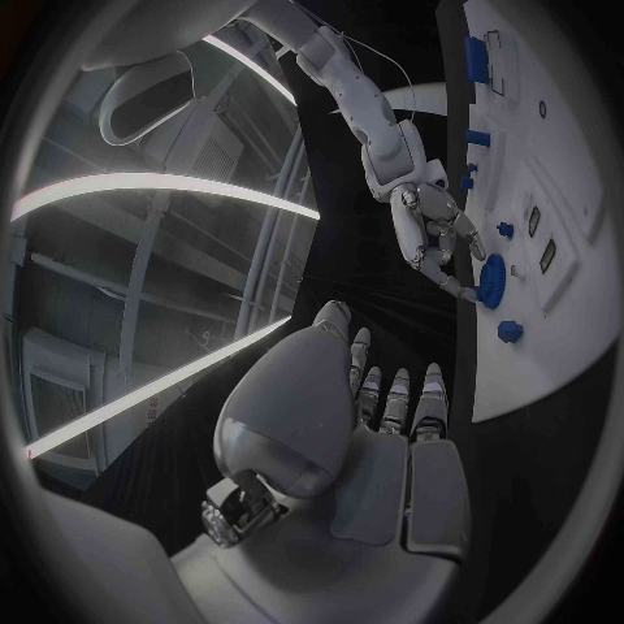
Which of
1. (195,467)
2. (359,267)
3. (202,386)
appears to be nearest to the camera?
(195,467)

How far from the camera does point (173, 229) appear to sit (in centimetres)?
160.0

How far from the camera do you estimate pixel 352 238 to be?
1487mm

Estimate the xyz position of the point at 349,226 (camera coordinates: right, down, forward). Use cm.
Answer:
(32.9, -66.4, 156.4)

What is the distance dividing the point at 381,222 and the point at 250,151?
2.287 meters

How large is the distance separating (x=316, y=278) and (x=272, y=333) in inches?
23.86

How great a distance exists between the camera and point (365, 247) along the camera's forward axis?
1379mm

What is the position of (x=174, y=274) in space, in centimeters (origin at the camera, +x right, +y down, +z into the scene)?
(-169.7, -38.6, 172.6)

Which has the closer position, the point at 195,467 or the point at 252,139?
the point at 195,467

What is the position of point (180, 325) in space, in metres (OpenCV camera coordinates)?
(-1.798, 0.120, 1.953)

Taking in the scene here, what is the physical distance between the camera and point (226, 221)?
2.118 metres

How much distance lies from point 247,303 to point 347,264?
136.3 centimetres

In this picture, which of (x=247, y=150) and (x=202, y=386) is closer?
(x=202, y=386)

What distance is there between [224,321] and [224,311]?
11.7 cm

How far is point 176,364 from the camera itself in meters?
1.933

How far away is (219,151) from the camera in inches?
72.49

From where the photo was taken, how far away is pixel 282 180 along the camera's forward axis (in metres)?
2.380

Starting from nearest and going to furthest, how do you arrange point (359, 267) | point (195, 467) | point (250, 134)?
1. point (195, 467)
2. point (359, 267)
3. point (250, 134)

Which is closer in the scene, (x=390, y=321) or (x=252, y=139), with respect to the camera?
(x=390, y=321)

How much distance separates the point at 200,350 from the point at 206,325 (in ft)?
1.088

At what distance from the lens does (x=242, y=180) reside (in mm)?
2218

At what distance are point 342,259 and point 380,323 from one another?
601 mm

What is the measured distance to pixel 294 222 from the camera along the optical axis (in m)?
2.759
